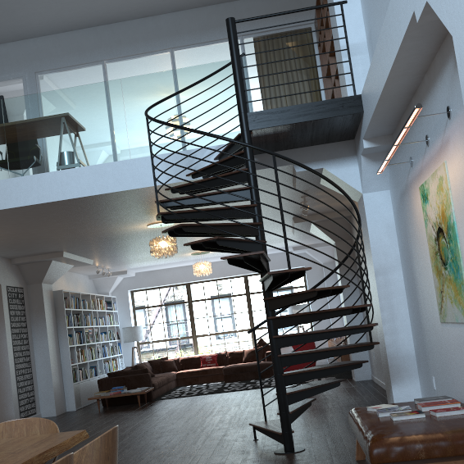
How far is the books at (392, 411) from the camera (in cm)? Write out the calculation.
Opposite edges: (377, 414), (411, 407)
True span ≈ 25.7 cm
Span in pixels = √((411 - 377)² + (414 - 407)²) = 35 px
Focal length ≈ 730 px
Distance from the camera = focal length · true span / span in pixels = 730 · 25.7 / 35 = 536.0 cm
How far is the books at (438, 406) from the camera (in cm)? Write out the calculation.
Opposite edges: (416, 407), (459, 402)
True span ≈ 32.9 cm
Span in pixels = √((459 - 416)² + (407 - 402)²) = 43 px
Distance from the camera = focal length · true span / span in pixels = 730 · 32.9 / 43 = 558.5 cm
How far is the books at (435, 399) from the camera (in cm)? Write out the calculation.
Opposite edges: (414, 402), (452, 397)
True span ≈ 30.6 cm
Span in pixels = √((452 - 414)² + (402 - 397)²) = 38 px
Distance from the camera = focal length · true span / span in pixels = 730 · 30.6 / 38 = 587.8 cm
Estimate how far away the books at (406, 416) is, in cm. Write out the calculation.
Opposite edges: (391, 417), (425, 415)
True span ≈ 24.8 cm
Span in pixels = √((425 - 391)² + (417 - 415)²) = 34 px
Distance from the camera = focal length · true span / span in pixels = 730 · 24.8 / 34 = 532.5 cm
